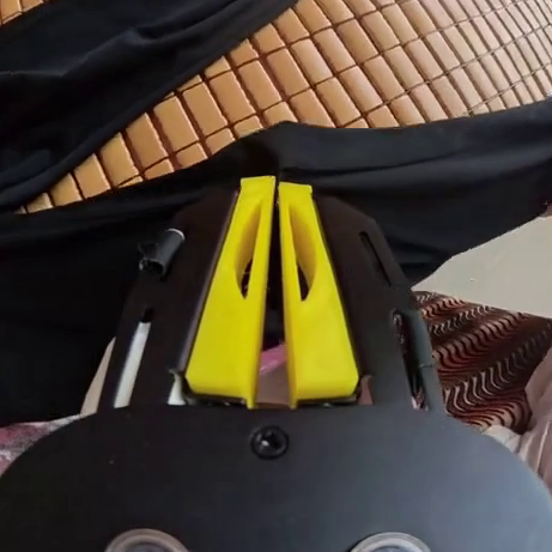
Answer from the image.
(1) Distance of point 205,80 from camera < 10 centimeters?
Solution: No.
(2) Check whether the distance from the camera to point 95,194 exceeds 11 centimeters.
Solution: Yes.
(3) please estimate depth for point 395,111
Measure in centimetres. Tell me briefly.
Solution: Approximately 27 centimeters.
(4) depth from camera for point 311,89
Measure in centimetres. Tell me briefly.
Solution: Its depth is about 26 centimeters.
